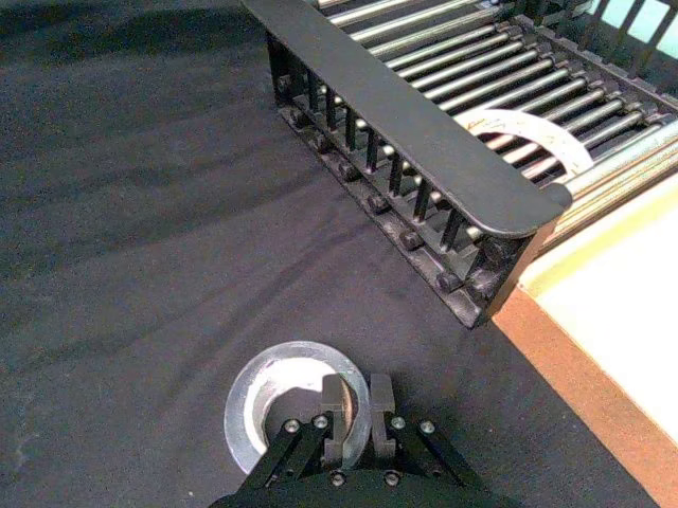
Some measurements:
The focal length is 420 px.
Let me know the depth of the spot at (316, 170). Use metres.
0.272 metres.
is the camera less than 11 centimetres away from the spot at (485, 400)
No.
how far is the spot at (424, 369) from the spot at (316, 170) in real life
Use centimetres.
14.5 centimetres.
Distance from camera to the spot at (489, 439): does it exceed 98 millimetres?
Yes.
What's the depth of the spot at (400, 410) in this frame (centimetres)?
18.5 centimetres.
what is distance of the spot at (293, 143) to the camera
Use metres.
0.288 metres.
